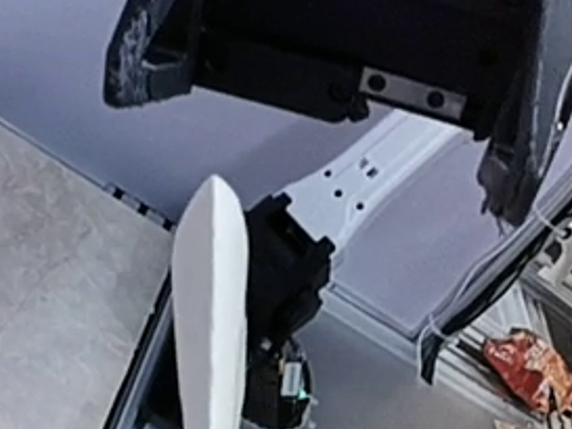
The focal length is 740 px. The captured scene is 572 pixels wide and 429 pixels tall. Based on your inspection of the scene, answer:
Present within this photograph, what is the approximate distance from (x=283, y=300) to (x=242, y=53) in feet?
1.086

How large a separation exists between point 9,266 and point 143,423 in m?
0.160

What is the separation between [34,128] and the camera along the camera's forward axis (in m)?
0.754

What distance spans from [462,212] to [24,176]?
17.24 inches

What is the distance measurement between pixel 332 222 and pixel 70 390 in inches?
8.59

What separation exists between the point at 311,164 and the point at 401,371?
238 mm

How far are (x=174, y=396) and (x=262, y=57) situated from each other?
37.6 cm

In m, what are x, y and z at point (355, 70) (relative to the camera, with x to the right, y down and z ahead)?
(0.021, -0.043, 0.219)

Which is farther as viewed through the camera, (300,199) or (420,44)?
(300,199)

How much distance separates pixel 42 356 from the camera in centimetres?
50.2

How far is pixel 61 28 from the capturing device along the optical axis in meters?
0.699

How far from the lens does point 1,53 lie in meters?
0.717

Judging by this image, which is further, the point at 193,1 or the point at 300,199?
the point at 300,199

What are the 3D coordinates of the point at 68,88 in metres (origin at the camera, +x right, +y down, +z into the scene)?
(-0.222, -0.129, 0.730)

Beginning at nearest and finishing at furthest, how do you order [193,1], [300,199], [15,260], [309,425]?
[193,1] → [300,199] → [15,260] → [309,425]

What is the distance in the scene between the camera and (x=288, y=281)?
0.526m

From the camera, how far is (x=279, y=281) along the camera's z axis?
0.527 metres

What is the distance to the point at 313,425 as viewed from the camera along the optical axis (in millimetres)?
623

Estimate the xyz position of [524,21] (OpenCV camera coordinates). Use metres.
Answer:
(0.071, -0.056, 0.206)

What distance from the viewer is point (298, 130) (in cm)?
73.4

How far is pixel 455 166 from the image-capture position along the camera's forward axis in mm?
735

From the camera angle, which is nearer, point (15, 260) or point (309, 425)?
point (15, 260)

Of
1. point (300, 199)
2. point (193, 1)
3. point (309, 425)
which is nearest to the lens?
point (193, 1)
